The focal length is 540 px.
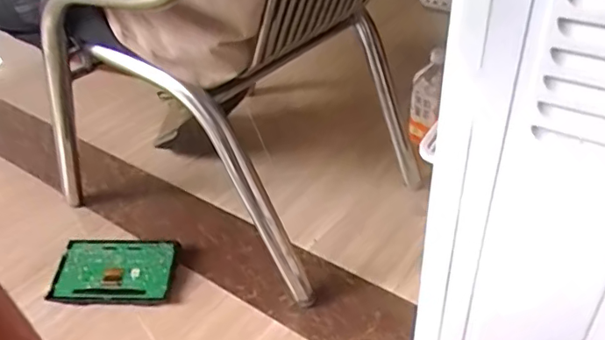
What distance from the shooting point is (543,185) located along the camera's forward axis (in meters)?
0.328

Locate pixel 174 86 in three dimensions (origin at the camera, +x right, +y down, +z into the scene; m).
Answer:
(-0.185, -0.121, 0.784)

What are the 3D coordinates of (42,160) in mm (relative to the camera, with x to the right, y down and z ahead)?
(-611, -22, 1272)

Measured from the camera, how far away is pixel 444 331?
449mm

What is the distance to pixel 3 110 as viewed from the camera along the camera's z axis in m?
1.457

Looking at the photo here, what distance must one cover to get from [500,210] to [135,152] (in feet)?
3.664

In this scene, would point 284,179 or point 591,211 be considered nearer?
point 591,211

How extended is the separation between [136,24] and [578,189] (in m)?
0.544

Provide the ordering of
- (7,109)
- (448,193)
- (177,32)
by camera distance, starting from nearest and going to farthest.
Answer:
(448,193) → (177,32) → (7,109)

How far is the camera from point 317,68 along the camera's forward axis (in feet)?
4.869

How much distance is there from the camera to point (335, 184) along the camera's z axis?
1141mm

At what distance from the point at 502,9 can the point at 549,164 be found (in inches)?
3.85

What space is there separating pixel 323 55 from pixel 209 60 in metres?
0.801

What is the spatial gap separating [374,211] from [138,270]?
452mm

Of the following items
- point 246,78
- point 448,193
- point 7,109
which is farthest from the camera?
point 7,109

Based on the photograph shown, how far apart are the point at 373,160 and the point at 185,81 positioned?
1.817ft

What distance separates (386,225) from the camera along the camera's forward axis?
1.013 meters

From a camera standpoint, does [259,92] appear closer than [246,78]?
No

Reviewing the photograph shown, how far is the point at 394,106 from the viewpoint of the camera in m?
1.036

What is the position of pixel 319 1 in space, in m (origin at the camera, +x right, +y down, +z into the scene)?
(0.023, -0.228, 0.732)

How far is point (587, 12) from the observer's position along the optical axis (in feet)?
0.841

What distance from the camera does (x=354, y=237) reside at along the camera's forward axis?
1.009 meters

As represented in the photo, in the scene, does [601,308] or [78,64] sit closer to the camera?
[601,308]
